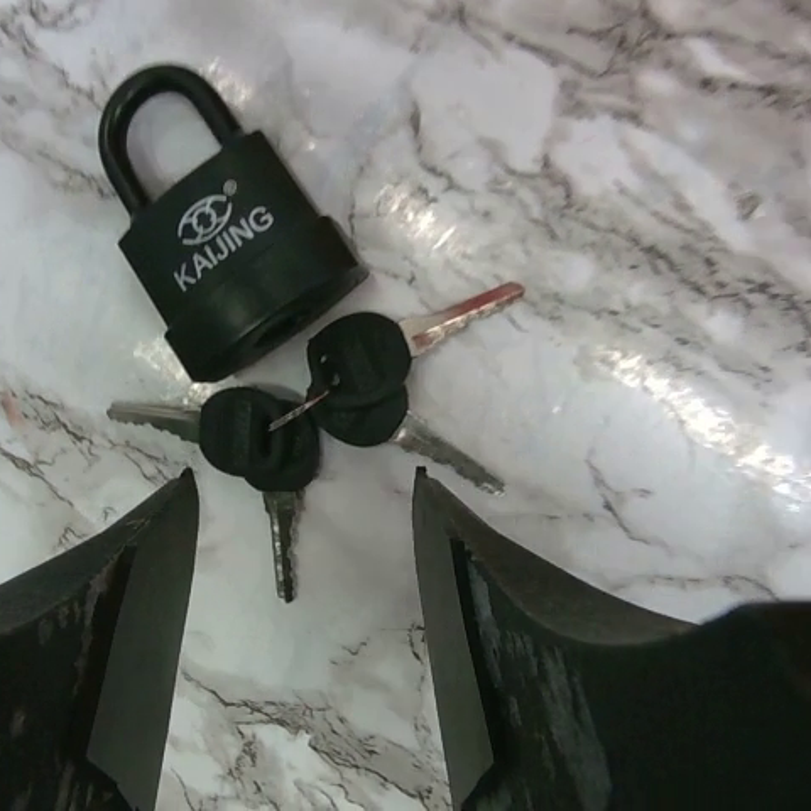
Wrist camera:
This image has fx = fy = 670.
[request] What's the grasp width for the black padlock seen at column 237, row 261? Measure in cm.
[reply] 5.1 centimetres
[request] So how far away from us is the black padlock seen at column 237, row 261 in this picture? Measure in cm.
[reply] 17.4 centimetres
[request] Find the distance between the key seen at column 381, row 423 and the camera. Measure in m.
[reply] 0.190 metres
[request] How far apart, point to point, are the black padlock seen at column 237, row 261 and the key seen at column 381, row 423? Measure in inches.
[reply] 2.4 inches
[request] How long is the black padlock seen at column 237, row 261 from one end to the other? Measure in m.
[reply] 0.089 metres
